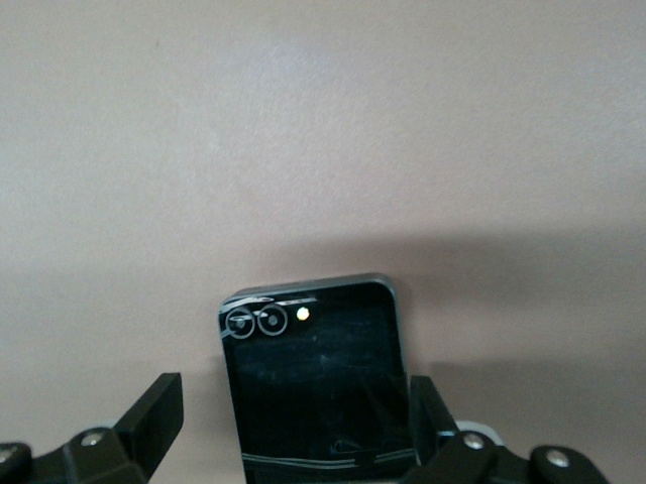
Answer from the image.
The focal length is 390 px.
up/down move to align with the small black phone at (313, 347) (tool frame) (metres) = 0.021 up
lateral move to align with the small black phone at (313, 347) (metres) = 0.006 right
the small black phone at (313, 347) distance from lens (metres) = 0.151
